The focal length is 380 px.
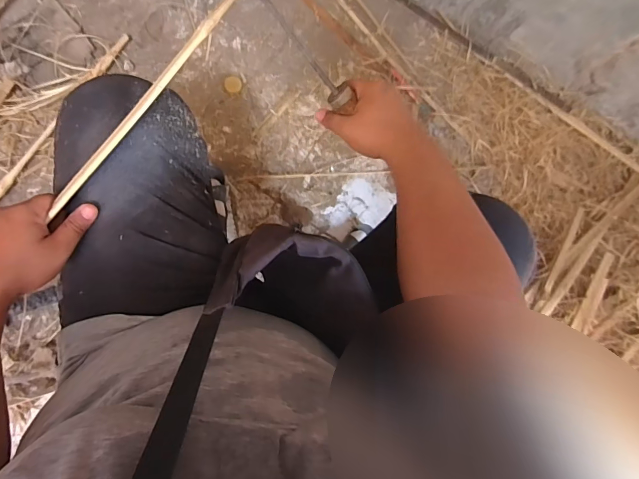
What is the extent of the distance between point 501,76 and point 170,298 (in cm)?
90.3

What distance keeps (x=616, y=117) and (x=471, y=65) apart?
0.346 m

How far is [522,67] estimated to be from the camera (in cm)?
94.5

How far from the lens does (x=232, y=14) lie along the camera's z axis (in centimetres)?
87.2

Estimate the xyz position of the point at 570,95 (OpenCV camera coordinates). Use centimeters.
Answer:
(57.3, -33.4, 95.6)

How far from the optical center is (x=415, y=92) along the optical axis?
2.970ft

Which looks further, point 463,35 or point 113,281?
point 463,35

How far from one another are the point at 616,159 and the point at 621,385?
20.28 inches

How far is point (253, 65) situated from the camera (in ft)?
2.845

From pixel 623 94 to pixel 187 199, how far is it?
964mm

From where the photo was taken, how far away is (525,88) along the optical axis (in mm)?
941

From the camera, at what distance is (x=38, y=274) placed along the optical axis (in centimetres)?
34.7

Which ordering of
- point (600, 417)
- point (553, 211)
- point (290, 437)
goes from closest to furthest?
point (290, 437) → point (553, 211) → point (600, 417)

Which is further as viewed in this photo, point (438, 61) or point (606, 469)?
point (606, 469)

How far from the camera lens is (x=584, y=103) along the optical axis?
0.957 m

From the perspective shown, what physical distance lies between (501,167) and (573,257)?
9.45 inches

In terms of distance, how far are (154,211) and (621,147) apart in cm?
106.5

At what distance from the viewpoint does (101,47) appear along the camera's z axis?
0.790m

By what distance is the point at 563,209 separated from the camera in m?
0.884

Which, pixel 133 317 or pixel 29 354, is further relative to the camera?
pixel 29 354

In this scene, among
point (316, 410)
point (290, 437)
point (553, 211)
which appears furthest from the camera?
point (553, 211)

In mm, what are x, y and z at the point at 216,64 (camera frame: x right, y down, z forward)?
(-235, -394, 847)

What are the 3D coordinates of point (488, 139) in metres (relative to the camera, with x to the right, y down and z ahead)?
(0.372, -0.224, 0.901)
